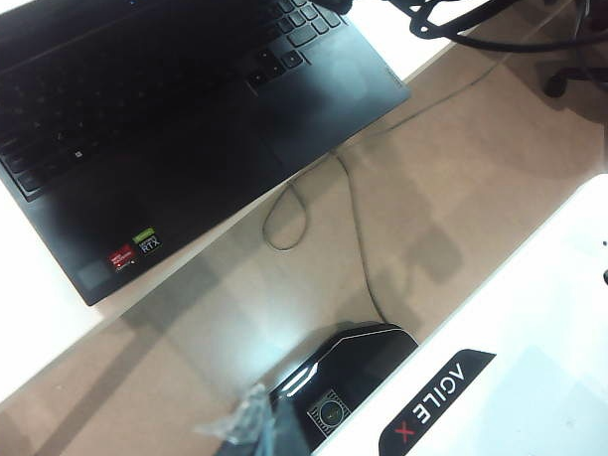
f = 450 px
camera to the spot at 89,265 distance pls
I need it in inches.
roughly 14.2 in
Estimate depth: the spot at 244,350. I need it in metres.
roughly 1.113 m
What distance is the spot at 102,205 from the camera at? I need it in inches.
roughly 14.7 in
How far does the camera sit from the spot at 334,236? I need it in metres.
roughly 1.241 m
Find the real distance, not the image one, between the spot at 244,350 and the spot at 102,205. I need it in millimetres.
roughly 805 mm
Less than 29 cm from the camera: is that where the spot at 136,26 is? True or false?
false
